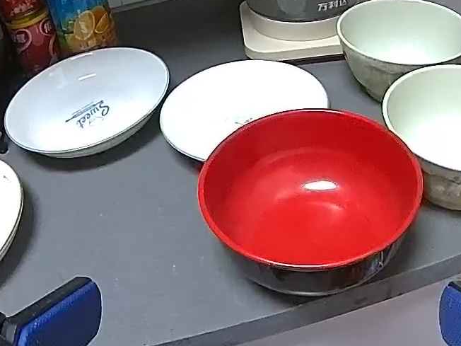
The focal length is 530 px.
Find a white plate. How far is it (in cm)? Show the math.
Position in the image: (209, 106)
Opposite edges: (163, 132), (306, 71)
Span in pixels = √((306 - 163)² + (132 - 71)²) = 155 px
Actual span ≈ 17.1 cm
Distance from the camera = focal length · actual span / span in pixels = 530 · 17.1 / 155 = 58.5 cm
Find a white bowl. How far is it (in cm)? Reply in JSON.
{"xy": [87, 102], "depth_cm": 62.3}
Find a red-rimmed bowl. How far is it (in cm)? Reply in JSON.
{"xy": [315, 198], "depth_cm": 45.7}
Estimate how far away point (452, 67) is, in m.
0.486
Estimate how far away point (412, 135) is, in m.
0.490
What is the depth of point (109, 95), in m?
0.630
